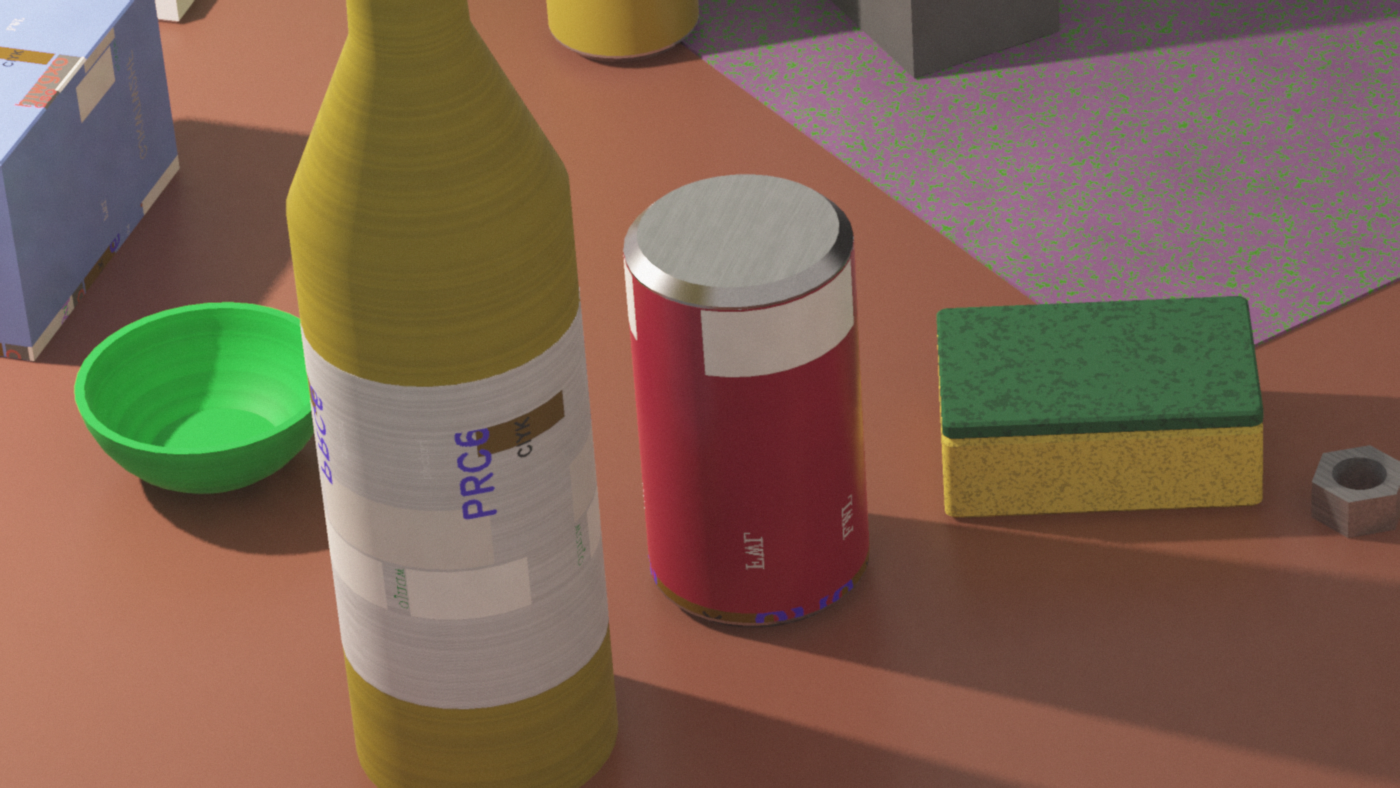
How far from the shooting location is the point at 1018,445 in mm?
1463

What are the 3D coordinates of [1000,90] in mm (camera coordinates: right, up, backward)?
(103, 104, -1675)

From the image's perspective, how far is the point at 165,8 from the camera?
1.74 metres

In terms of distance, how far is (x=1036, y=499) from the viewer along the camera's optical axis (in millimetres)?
1475

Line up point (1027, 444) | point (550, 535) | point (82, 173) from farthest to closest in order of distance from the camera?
point (82, 173) → point (1027, 444) → point (550, 535)

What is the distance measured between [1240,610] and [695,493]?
0.17 m

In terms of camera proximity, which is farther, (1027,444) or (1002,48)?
(1002,48)

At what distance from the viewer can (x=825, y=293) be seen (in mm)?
1382

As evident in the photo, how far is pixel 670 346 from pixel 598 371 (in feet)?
0.55

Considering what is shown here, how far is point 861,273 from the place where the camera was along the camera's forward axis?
159.2 cm

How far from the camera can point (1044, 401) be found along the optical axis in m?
1.47

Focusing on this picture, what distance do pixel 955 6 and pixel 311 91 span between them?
0.743 feet

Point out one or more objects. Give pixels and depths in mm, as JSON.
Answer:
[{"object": "nut", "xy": [1357, 491], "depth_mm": 1458}, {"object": "can", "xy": [749, 399], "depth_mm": 1391}]

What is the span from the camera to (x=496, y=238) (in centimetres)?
127.6

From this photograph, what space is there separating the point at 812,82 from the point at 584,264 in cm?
12.9

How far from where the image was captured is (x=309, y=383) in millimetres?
1329

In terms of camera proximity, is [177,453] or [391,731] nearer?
[391,731]

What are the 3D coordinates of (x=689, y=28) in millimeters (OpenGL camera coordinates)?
(-4, 128, -1708)
